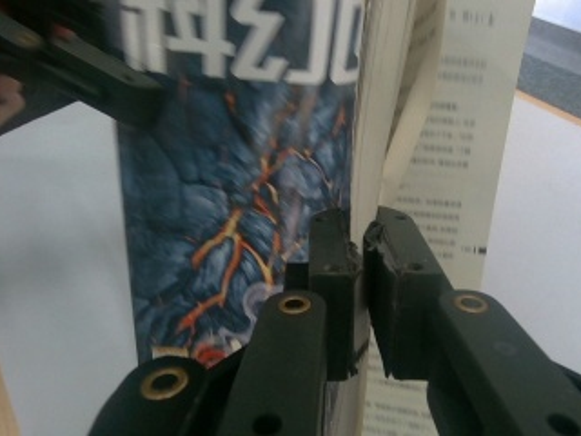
### How far do you reckon the cover at (238, 182) is from point (213, 317)?
Approx. 64 millimeters

### point (106, 77) or the cover at (238, 182) nearer to camera
Point (106, 77)

### Point (137, 146) is how far from the camera?
Approx. 175 millimeters

